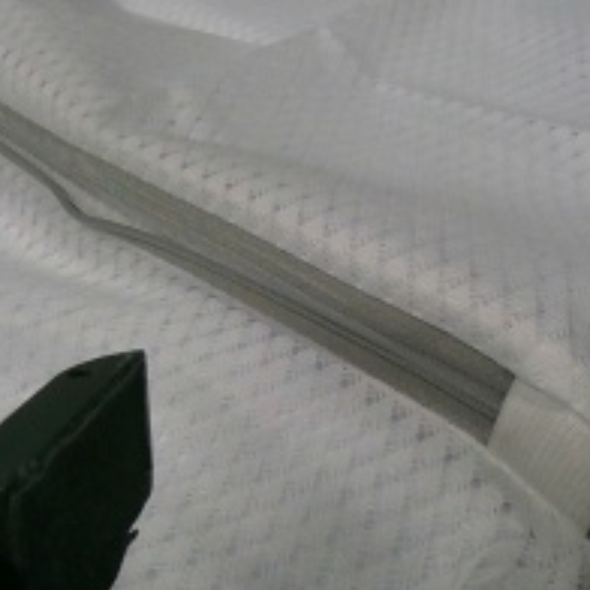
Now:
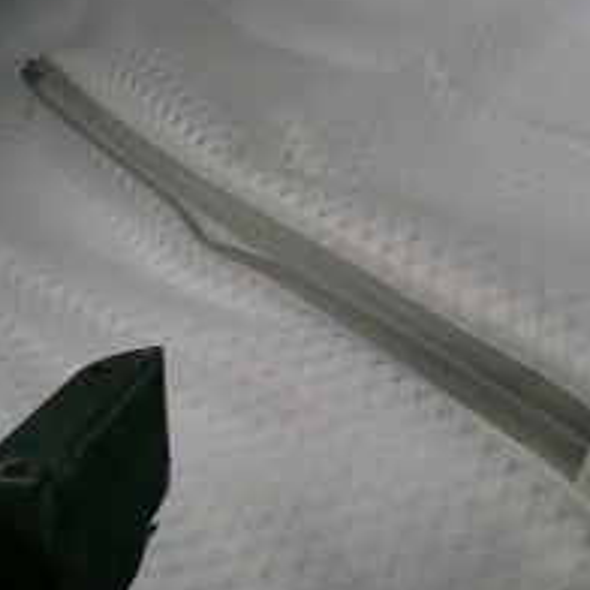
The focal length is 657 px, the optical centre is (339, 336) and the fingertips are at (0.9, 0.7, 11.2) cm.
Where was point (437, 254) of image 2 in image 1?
[331, 212]
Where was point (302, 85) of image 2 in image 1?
[183, 53]
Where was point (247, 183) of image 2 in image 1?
[122, 148]
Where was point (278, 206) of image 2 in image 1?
[157, 169]
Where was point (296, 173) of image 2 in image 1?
[179, 138]
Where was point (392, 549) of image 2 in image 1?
[294, 533]
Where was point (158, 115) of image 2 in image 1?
[22, 80]
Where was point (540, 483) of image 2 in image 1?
[452, 449]
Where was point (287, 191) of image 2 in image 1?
[167, 154]
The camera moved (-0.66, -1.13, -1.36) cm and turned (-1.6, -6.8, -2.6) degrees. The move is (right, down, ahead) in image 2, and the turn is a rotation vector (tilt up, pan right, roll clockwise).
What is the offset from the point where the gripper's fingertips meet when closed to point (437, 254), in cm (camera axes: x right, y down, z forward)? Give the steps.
Same point in image 1: (331, 212)
Lens distortion: small
Corrected for the turn = (331, 212) rotated by (1.6, 6.8, 2.6) degrees = (416, 194)
Parallax in y = 194 - 254 = -60 px
Pixels from centre = 194 - 336 = -142 px
Depth = (focal length · move down - pixels from centre · move ahead) / parallax = (657 · (-1.13) - (-142) · (-1.36)) / (-60) = (-742.41 - 193.12) / (-60) = -935.53 / (-60) = 15.6 cm
Right of the camera = (x - centre x) · depth / focal length = (437 - 339) · 15.6 / 657 = 2.3 cm
Down from the camera = (y - centre y) · depth / focal length = (254 - 336) · 15.6 / 657 = -1.9 cm
From the fingertips = (right, down, depth) - fingertips = (2.3, -1.9, 15.6) - (0.9, 0.7, 11.2) = (1.4, -2.6, 4.4) cm
Would the fingertips close on that exact spot? no
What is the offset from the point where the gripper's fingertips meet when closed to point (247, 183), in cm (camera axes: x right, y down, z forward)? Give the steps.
Same point in image 1: (122, 148)
Lens distortion: small
Corrected for the turn = (122, 148) rotated by (1.6, 6.8, 2.6) degrees = (213, 126)
Parallax in y = 126 - 183 = -57 px
Pixels from centre = 126 - 336 = -210 px
Depth = (focal length · move down - pixels from centre · move ahead) / parallax = (657 · (-1.13) - (-210) · (-1.36)) / (-57) = (-742.41 - 285.6) / (-57) = -1028.01 / (-57) = 18.0 cm
Right of the camera = (x - centre x) · depth / focal length = (247 - 339) · 18.0 / 657 = -2.5 cm
Down from the camera = (y - centre y) · depth / focal length = (183 - 336) · 18.0 / 657 = -4.2 cm
From the fingertips = (right, down, depth) - fingertips = (-2.5, -4.2, 18.0) - (0.9, 0.7, 11.2) = (-3.4, -4.9, 6.8) cm
Would the fingertips close on that exact spot? no
